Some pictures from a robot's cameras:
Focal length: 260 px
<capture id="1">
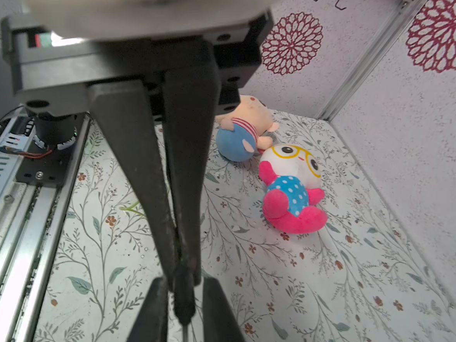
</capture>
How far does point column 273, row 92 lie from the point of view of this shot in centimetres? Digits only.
82.9
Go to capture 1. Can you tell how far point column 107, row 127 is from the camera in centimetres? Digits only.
8.6
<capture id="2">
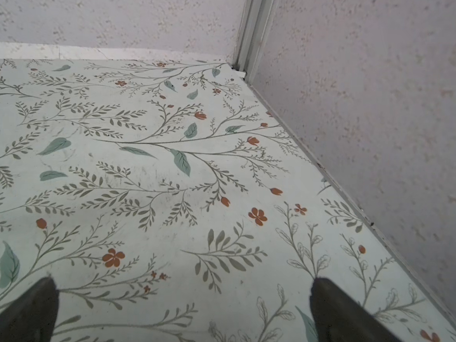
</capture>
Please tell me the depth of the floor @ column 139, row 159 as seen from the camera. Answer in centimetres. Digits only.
26.0
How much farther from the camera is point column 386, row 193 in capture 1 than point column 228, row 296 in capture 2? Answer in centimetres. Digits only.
55.9
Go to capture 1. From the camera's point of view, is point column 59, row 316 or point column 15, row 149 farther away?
point column 15, row 149
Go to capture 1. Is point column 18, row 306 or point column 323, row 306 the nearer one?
point column 18, row 306
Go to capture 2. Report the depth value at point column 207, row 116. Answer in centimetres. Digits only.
34.6
